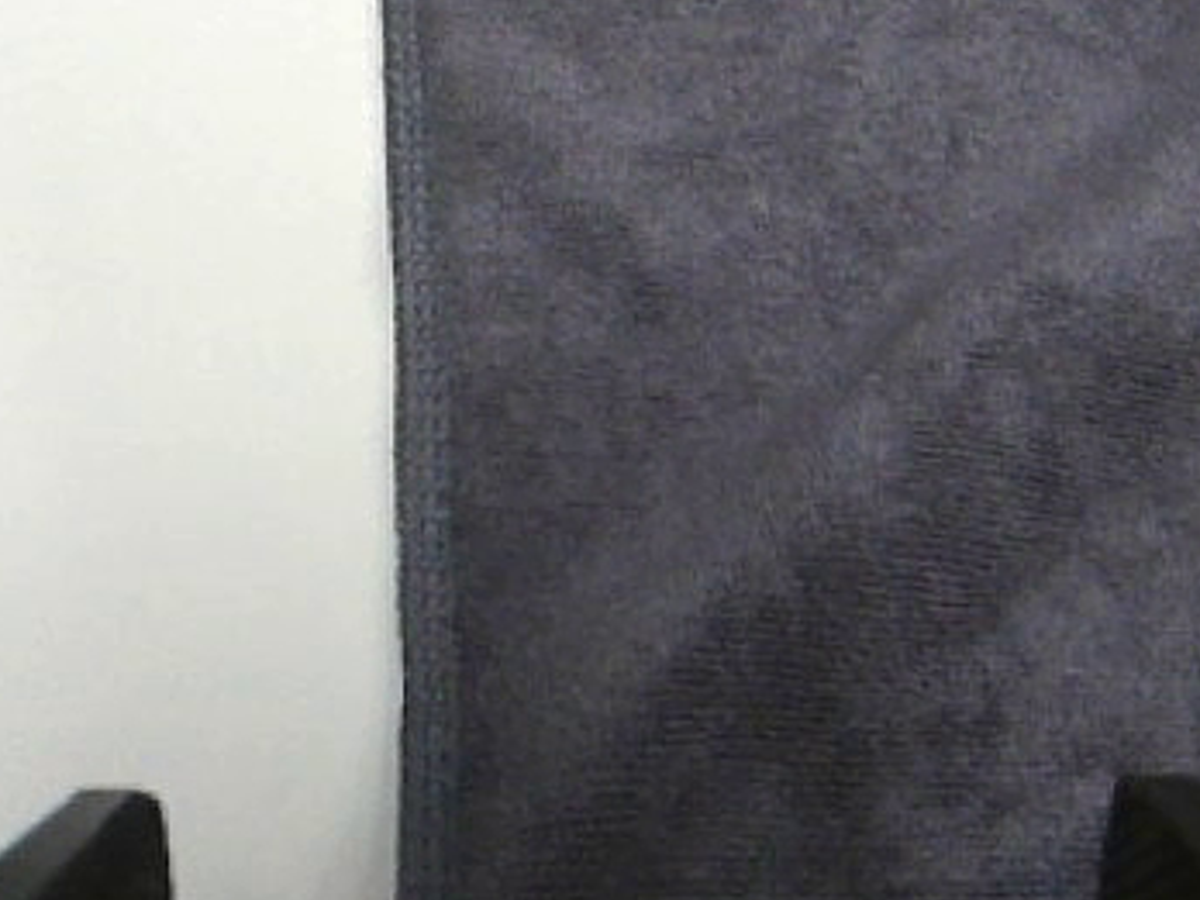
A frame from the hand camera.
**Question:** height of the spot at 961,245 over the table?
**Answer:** about 0 mm

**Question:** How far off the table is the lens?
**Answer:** about 200 mm

